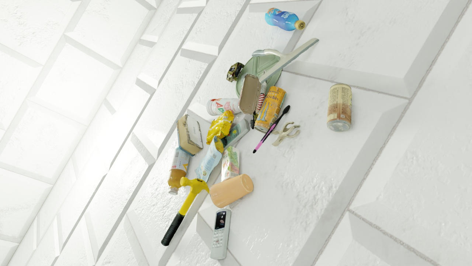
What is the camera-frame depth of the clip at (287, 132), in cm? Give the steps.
Edges: (272, 144), (299, 129)
Physical span across the view ≈ 9.2 cm
Span in the image = √((299 − 272)² + (144 − 129)²) = 31 px
Focal length ≈ 340 px
Depth = focal length × physical span ÷ span in the image = 340 × 9.2 ÷ 31 = 100.9 cm
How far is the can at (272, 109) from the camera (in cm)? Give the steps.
Edges: (280, 87), (260, 131)
Physical span across the view ≈ 15.2 cm
Span in the image = √((280 − 260)² + (131 − 87)²) = 48 px
Depth = focal length × physical span ÷ span in the image = 340 × 15.2 ÷ 48 = 107.7 cm
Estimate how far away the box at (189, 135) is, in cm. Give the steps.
Edges: (186, 114), (192, 156)
Physical span across the view ≈ 17.1 cm
Span in the image = √((192 − 186)² + (156 − 114)²) = 42 px
Depth = focal length × physical span ÷ span in the image = 340 × 17.1 ÷ 42 = 138.4 cm
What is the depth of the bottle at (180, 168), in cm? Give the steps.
Edges: (183, 150), (171, 194)
Physical span across the view ≈ 17.8 cm
Span in the image = √((183 − 171)² + (194 − 150)²) = 46 px
Depth = focal length × physical span ÷ span in the image = 340 × 17.8 ÷ 46 = 131.6 cm
